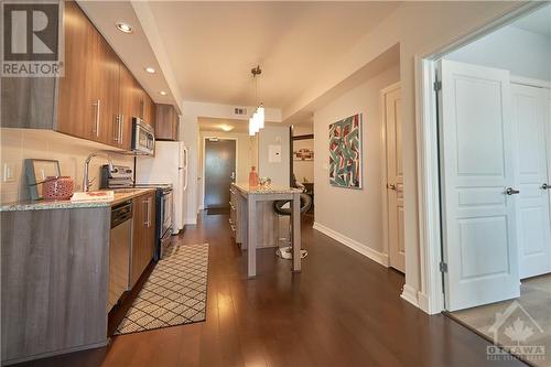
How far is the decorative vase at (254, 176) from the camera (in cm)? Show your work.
Opposite edges: (253, 165), (253, 187)
True span ≈ 31.5 cm
Span in pixels = 187 - 165 = 22 px
Focal length ≈ 230 px
Depth = focal length * true span / span in pixels = 230 * 31.5 / 22 = 329.3 cm
